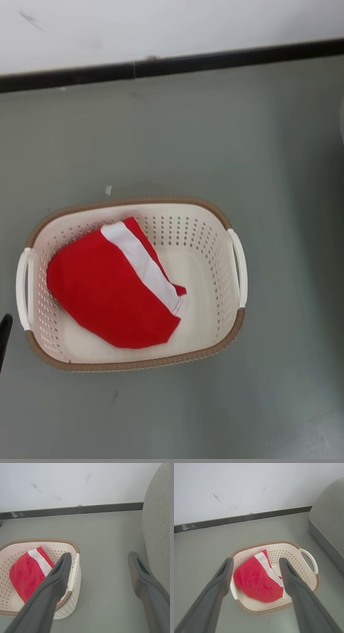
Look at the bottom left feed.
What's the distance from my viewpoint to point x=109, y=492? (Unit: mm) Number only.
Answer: 681
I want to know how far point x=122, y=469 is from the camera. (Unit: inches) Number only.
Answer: 23.2
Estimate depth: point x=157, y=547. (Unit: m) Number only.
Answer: 0.312
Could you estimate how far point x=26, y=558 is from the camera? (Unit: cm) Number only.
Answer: 48.8
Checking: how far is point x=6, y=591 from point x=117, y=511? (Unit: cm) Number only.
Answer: 61.8
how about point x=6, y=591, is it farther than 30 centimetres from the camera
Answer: yes
